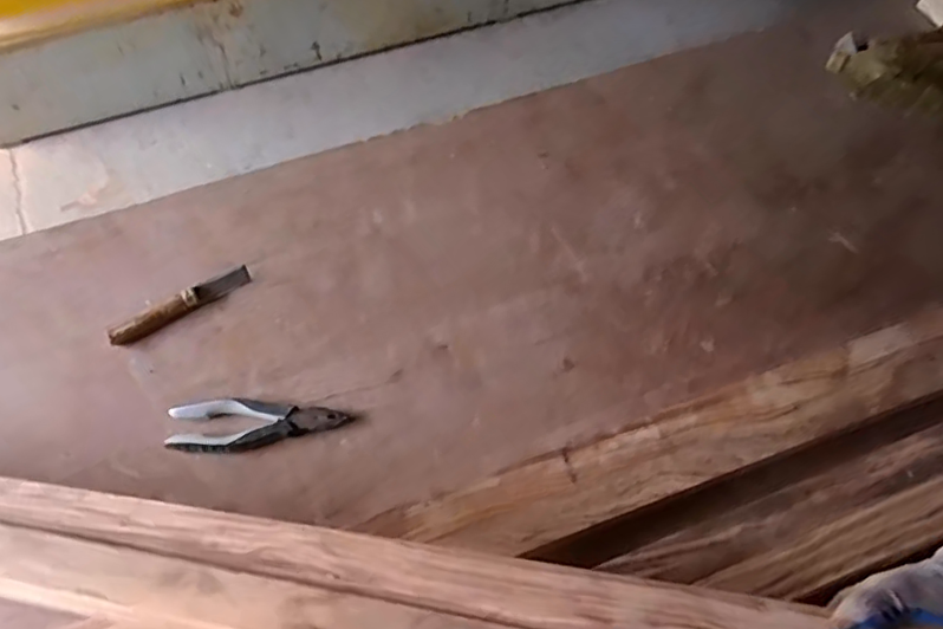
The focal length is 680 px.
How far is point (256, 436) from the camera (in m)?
0.76
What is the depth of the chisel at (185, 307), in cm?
84.1
